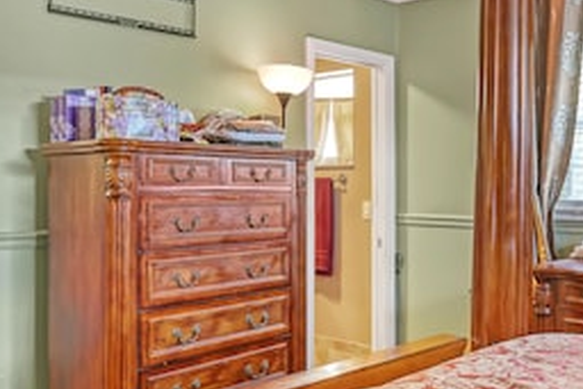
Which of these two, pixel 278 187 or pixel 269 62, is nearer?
pixel 278 187

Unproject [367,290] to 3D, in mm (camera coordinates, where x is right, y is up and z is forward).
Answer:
(520, -631, 4840)

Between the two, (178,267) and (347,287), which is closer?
(178,267)

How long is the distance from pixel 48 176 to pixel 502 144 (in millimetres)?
1874

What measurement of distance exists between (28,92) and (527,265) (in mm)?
2157

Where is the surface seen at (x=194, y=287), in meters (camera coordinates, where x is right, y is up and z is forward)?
(-0.36, -0.37, 3.02)

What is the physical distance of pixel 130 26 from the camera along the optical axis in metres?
3.52

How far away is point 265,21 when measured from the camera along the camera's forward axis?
401 centimetres

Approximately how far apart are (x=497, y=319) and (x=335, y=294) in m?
2.28

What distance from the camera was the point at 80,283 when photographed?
2.98 metres

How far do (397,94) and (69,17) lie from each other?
6.84ft

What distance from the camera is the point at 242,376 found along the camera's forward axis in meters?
3.17

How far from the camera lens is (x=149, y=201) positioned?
287cm

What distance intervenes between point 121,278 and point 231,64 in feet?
4.85

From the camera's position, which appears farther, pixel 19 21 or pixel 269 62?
pixel 269 62

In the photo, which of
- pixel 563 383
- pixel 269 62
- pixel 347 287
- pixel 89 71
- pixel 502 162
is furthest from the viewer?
pixel 347 287

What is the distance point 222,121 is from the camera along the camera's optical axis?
328 cm

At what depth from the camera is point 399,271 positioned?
15.3 ft

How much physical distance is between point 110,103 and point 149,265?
0.63m

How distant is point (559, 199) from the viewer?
148 inches

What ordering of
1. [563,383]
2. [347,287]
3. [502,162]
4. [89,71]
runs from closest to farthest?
[563,383]
[502,162]
[89,71]
[347,287]

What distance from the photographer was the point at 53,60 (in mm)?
3304

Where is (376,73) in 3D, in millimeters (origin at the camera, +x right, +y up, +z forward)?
(559, 770, 4657)
